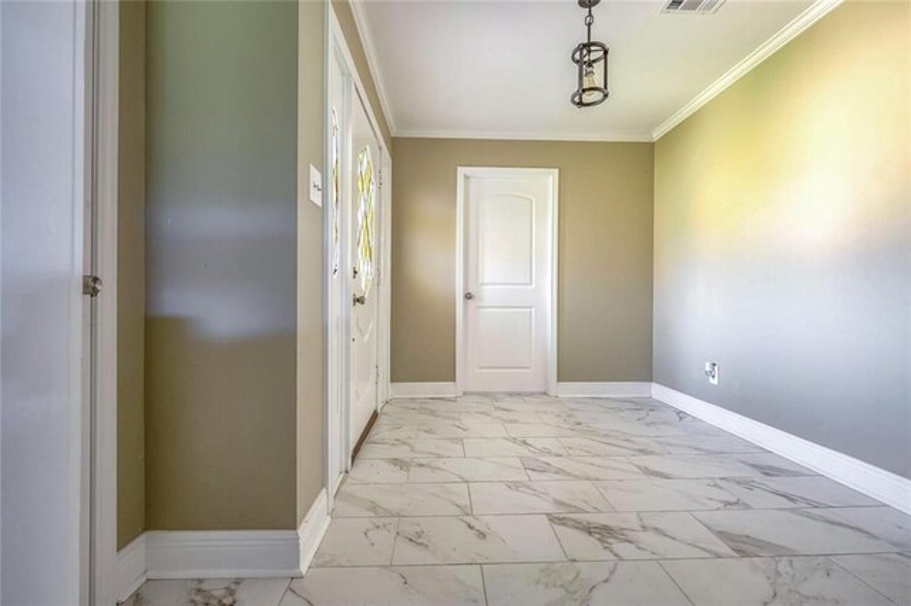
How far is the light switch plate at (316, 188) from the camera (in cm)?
139.7
